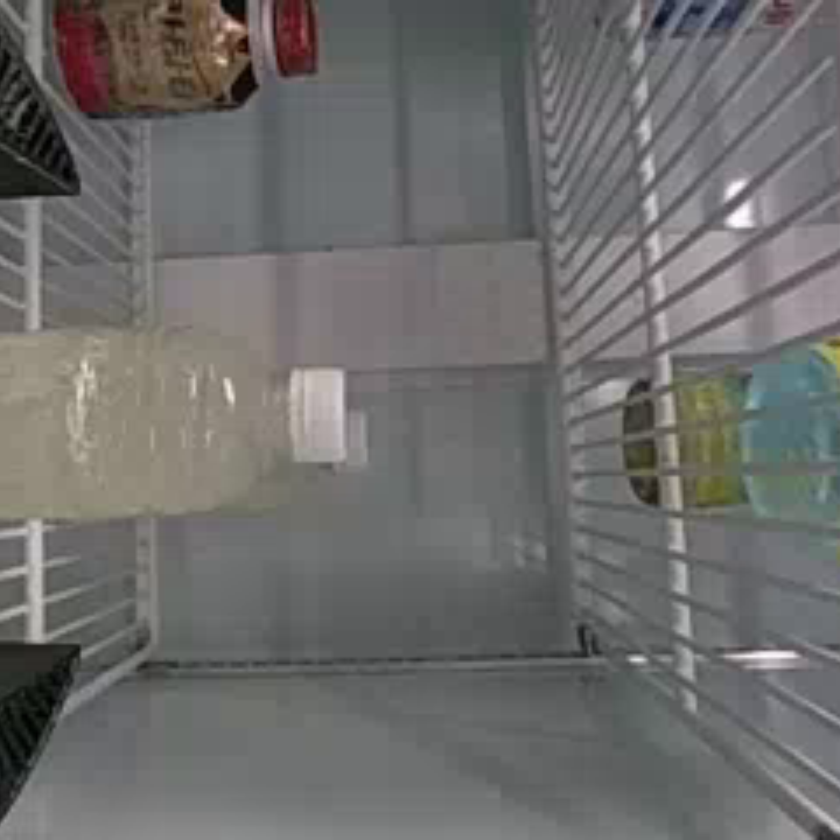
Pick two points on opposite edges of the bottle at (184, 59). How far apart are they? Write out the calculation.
Actual size ≈ 12.7 cm
Edge pixels: (61, 59), (316, 59)
Apparent size = 316 − 61 = 255 px
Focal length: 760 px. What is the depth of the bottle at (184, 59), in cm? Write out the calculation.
Depth = focal length × actual size ÷ apparent size = 760 × 12.7 ÷ 255 = 37.9 cm
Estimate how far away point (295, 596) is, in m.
0.515
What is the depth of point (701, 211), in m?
0.521
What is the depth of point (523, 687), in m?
0.421
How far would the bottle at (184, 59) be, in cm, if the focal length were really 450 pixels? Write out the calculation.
Depth = focal length × actual size ÷ apparent size = 450 × 12.7 ÷ 255 = 22.4 cm
